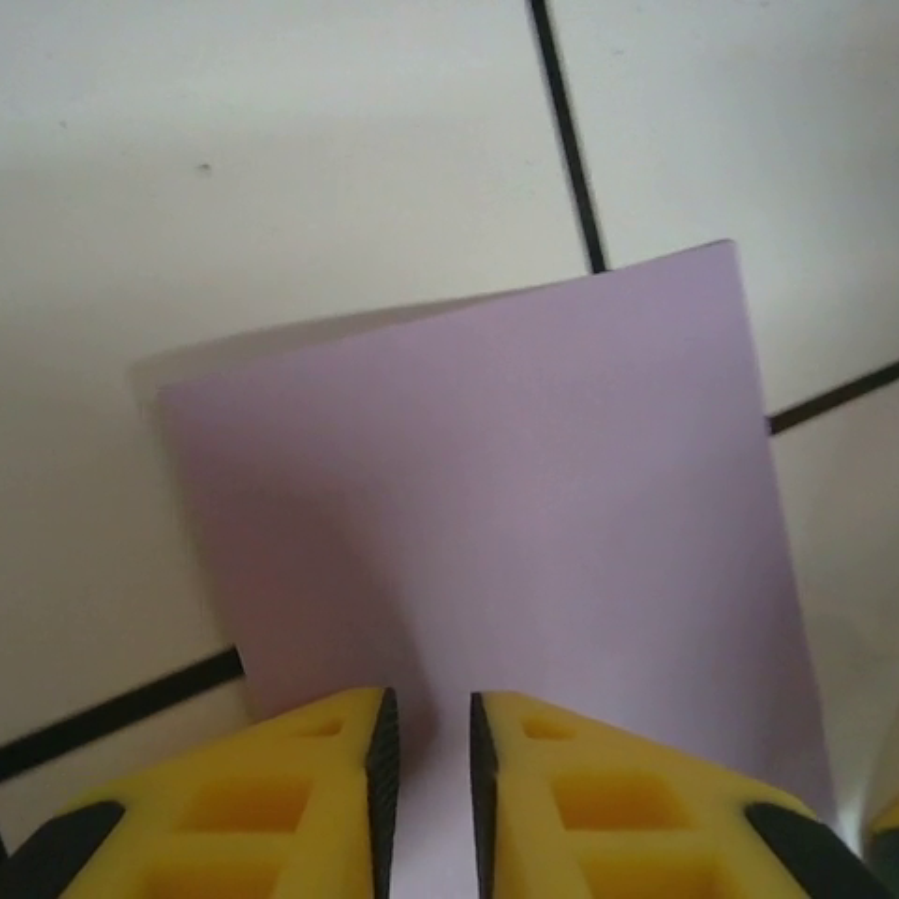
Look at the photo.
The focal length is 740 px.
- side shift to align with the paper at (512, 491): right by 1.1 cm
- the paper forward separation from fingertips along the approach axis: 2.5 cm
